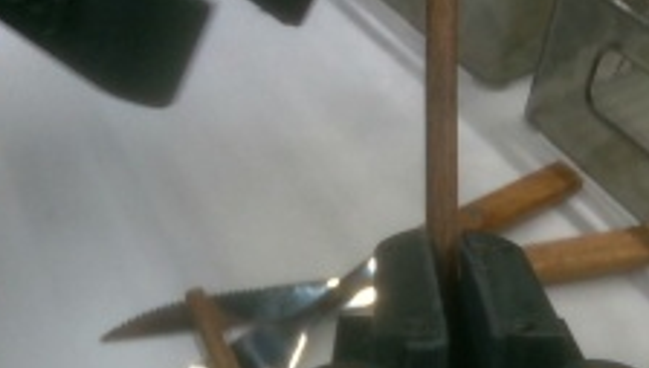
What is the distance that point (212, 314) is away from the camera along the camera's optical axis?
218 millimetres

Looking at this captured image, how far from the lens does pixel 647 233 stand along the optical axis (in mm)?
228

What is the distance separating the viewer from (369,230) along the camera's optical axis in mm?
250

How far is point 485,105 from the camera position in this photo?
0.306m

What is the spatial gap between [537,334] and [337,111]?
239 millimetres

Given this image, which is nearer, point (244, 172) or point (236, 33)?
point (244, 172)

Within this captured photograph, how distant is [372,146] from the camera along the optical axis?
11.24 inches

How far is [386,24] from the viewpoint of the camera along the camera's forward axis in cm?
35.5

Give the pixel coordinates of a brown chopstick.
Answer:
(441, 65)

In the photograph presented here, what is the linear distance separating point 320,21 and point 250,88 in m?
0.070

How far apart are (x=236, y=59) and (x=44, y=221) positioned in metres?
0.126

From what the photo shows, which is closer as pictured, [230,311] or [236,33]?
[230,311]

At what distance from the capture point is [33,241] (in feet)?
0.811

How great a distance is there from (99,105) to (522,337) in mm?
270

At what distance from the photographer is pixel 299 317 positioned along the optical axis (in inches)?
8.51

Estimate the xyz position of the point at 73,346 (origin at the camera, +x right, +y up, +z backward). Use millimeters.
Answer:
(-83, -54, -215)

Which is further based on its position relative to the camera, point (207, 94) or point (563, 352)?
point (207, 94)

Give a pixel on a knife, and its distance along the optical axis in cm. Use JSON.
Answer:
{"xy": [259, 302], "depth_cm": 22.3}

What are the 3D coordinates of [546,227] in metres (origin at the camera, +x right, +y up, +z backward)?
(0.091, -0.018, -0.250)
